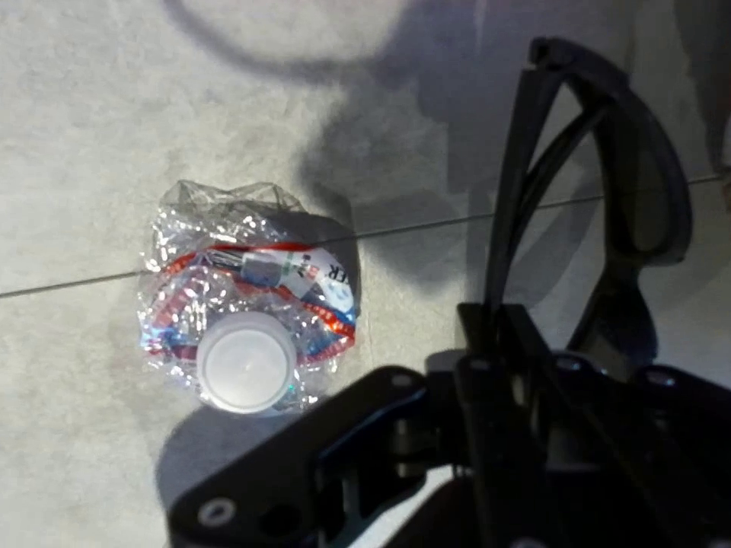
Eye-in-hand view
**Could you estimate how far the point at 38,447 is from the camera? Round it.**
around 23 centimeters

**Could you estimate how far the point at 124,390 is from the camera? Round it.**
around 22 centimeters

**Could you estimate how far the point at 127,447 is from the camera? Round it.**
around 23 centimeters

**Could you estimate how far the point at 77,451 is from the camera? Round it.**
around 23 centimeters

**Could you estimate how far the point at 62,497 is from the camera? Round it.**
around 24 centimeters

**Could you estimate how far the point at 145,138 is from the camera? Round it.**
around 19 centimeters

